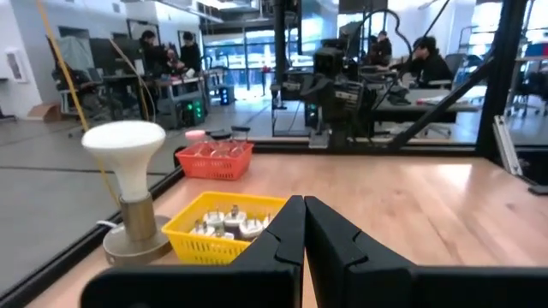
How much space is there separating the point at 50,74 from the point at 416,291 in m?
6.237

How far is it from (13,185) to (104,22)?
2.709 m

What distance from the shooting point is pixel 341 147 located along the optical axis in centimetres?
74.7

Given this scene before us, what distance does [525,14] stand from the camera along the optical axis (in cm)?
59.4

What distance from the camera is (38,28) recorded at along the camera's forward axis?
4.422 m

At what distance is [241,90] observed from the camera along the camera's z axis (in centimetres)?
455.9

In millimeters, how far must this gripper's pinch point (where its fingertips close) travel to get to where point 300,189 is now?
453

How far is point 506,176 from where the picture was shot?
1.888 ft

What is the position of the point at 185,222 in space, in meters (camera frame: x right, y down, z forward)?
(-0.124, 0.088, 0.378)

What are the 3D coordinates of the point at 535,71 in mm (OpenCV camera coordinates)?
(3300, -1093, 3499)

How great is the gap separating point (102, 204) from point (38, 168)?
1403 mm

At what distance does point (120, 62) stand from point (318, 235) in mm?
4700

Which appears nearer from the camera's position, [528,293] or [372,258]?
[528,293]

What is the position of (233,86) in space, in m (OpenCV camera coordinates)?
(-0.696, -1.142, 4.498)

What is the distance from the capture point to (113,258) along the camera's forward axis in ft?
1.179

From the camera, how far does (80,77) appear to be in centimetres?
381.9

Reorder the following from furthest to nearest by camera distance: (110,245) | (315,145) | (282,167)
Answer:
(315,145) → (282,167) → (110,245)

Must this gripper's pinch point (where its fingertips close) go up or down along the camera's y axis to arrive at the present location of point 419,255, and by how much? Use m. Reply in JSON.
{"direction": "down", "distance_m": 0.109}

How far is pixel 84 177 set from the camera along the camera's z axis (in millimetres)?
2825

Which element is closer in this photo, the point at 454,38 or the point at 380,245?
the point at 380,245

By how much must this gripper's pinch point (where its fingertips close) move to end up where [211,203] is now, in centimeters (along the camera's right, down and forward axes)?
(-10.7, 5.1, 31.0)

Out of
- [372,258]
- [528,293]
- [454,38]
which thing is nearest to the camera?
[528,293]

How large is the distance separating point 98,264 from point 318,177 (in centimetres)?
42.3

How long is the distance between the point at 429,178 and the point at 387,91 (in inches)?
24.96

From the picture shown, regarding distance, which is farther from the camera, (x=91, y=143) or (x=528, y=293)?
(x=91, y=143)

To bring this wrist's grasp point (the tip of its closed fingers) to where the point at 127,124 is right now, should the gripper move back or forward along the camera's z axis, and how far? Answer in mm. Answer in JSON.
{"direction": "forward", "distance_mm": 240}

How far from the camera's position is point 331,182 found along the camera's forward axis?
58.4 cm
